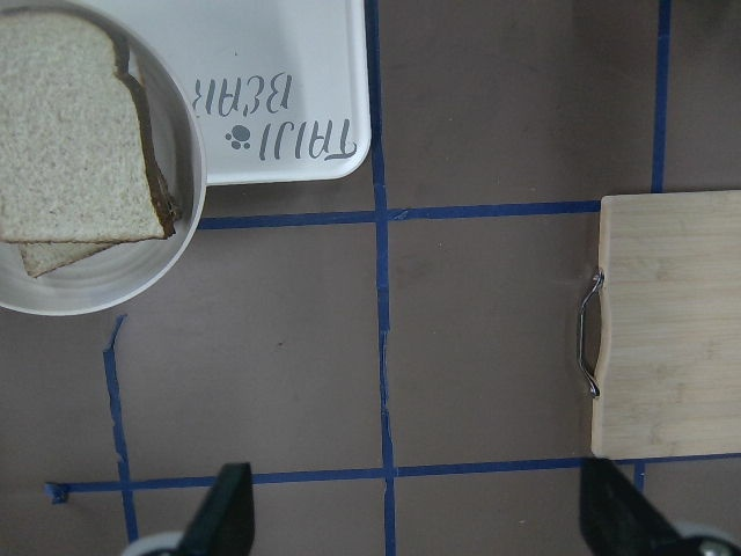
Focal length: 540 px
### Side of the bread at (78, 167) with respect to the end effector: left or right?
I'd say left.

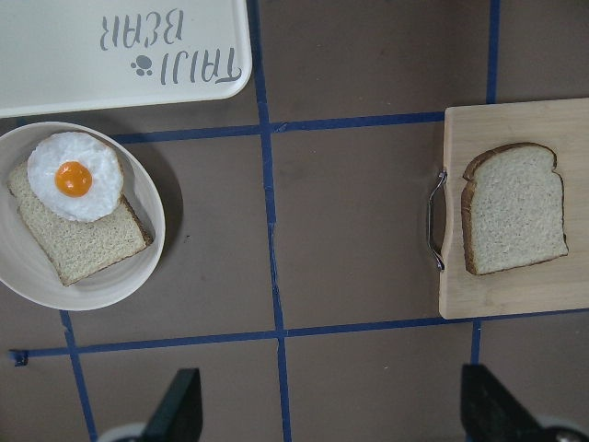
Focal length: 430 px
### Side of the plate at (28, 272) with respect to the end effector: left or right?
I'd say left.

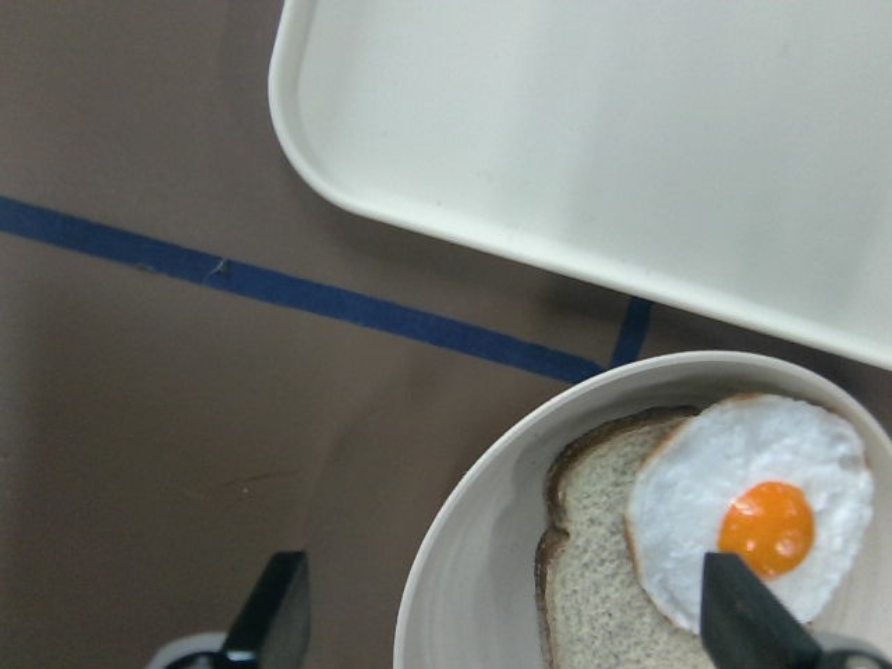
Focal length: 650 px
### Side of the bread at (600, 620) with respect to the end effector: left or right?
I'd say right.

